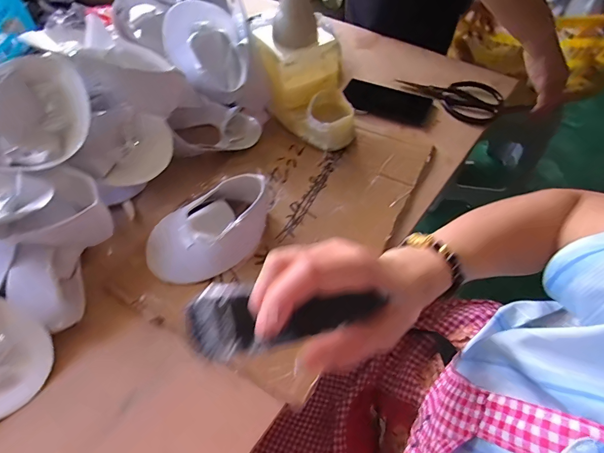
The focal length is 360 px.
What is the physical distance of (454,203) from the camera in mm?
1363

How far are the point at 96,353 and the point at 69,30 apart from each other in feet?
6.017

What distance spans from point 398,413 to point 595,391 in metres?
0.296

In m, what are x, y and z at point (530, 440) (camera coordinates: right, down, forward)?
(0.124, 0.116, 0.200)

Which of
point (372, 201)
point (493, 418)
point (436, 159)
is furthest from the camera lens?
point (436, 159)

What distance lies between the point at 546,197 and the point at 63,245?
519 mm

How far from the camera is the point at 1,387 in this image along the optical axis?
0.362 metres

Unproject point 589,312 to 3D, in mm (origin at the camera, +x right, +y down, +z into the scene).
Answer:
(170, 51, 218)

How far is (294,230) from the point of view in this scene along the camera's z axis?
0.484 meters

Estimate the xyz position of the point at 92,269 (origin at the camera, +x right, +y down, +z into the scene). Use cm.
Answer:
(-26.2, 5.4, 44.7)

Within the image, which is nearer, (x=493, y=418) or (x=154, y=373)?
(x=493, y=418)

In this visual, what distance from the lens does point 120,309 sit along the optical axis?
41.2 centimetres

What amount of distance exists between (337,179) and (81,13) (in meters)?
1.854

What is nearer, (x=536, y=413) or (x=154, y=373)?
(x=536, y=413)

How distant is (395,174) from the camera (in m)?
0.543

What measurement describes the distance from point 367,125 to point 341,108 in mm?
58

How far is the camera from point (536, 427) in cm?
19.9

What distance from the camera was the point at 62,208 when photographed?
450mm

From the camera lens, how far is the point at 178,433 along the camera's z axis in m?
0.348

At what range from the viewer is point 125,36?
1.893ft

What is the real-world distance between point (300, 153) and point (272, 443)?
43.8cm

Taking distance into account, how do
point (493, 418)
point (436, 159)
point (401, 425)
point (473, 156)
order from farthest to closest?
1. point (473, 156)
2. point (436, 159)
3. point (401, 425)
4. point (493, 418)
